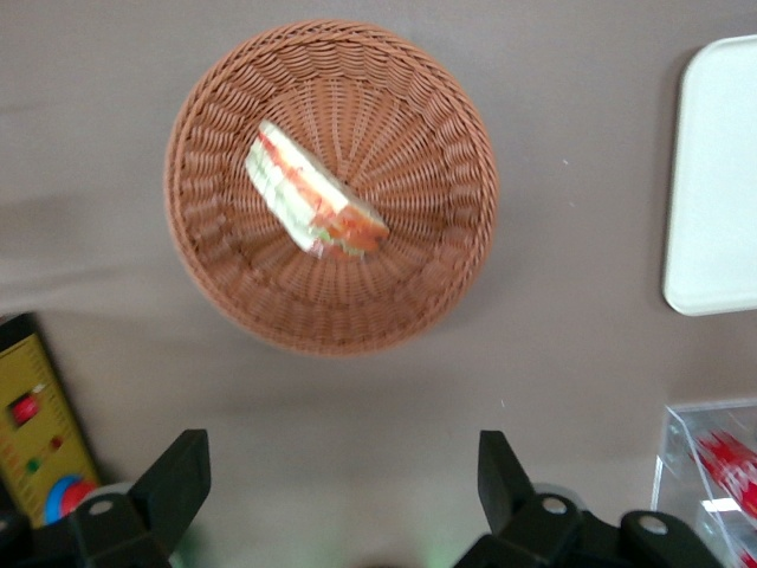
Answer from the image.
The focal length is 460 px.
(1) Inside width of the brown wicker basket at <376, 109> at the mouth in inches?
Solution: 11
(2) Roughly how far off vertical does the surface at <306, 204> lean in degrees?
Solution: 42
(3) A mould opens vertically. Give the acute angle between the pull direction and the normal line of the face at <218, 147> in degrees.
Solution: 57
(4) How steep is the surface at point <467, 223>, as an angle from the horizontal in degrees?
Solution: 59
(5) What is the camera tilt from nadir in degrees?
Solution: 18
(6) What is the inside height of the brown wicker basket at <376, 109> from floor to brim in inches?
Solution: 2
